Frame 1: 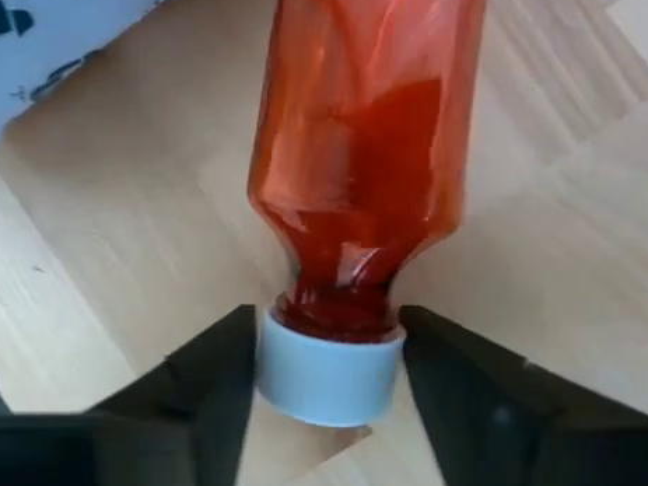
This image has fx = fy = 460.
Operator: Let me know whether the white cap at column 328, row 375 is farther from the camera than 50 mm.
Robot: yes
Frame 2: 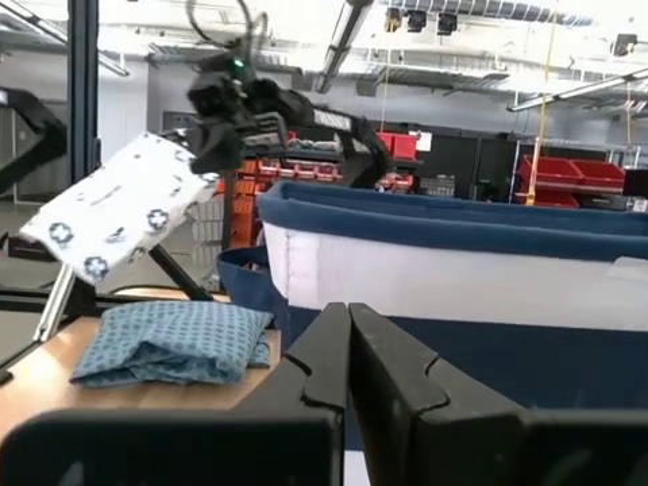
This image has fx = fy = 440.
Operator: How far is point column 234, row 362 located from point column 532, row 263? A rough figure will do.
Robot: 406 mm
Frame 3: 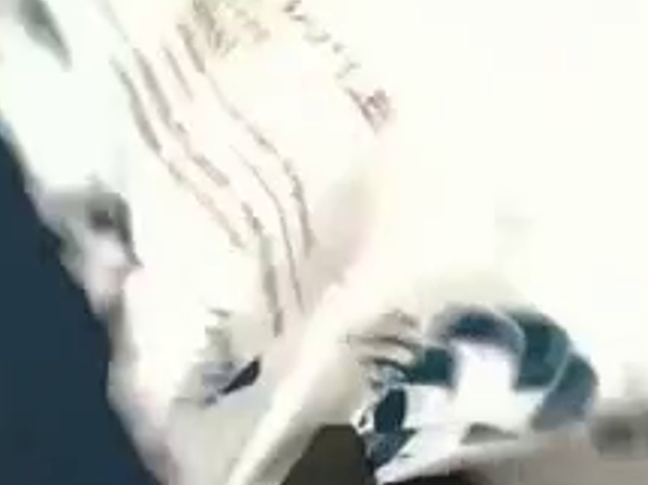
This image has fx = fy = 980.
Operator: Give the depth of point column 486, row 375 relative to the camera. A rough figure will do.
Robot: 97 mm
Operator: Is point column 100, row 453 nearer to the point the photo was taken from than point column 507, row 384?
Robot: no
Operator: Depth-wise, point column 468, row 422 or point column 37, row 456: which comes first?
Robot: point column 468, row 422
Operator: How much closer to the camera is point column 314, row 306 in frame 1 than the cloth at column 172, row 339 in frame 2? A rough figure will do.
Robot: 419 mm
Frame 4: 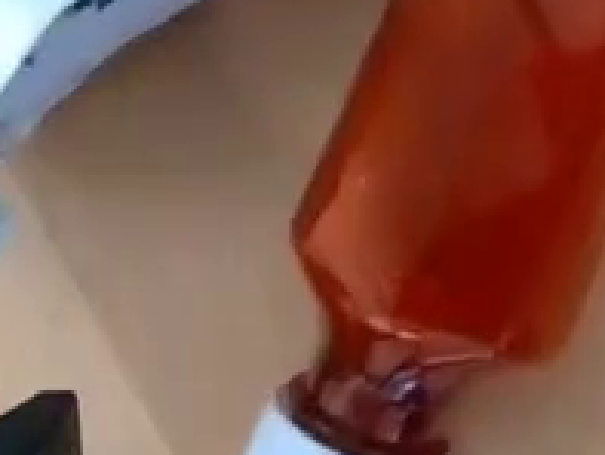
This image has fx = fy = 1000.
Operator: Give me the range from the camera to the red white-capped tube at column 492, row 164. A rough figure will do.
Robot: 125 mm
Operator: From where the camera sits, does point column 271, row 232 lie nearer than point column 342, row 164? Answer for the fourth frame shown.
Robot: no
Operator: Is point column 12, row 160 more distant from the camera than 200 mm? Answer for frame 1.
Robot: no
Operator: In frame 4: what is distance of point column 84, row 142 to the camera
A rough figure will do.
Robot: 182 mm
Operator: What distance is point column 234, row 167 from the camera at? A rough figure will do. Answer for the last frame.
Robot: 172 mm
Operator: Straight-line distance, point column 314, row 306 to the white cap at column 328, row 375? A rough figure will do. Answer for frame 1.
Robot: 13 mm
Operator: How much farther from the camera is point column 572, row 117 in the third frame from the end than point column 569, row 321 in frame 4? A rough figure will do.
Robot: 4711 mm
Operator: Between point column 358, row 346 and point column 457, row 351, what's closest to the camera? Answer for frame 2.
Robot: point column 358, row 346
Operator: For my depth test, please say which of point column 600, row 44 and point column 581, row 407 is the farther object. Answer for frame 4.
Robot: point column 581, row 407
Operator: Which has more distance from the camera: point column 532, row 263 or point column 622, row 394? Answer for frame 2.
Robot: point column 622, row 394
